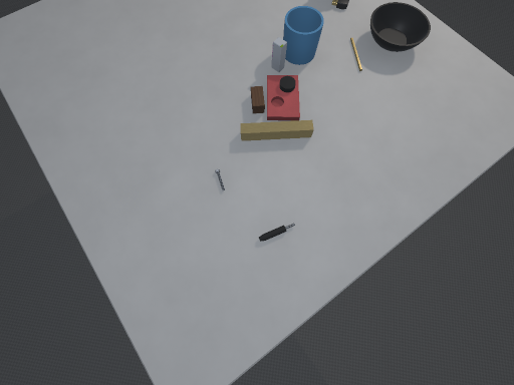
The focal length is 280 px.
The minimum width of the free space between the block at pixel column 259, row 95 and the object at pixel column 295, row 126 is 3.0 centimeters.
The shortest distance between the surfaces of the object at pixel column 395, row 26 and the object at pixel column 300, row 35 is 8.6 centimeters.
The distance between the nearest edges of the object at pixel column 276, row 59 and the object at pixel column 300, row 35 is 1.4 centimeters.
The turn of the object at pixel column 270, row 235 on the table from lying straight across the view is 23 degrees.
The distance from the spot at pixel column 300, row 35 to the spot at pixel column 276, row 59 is 4.9 centimeters.
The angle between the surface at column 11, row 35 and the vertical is 90 degrees.
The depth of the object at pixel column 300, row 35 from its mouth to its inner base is 5.4 centimeters.
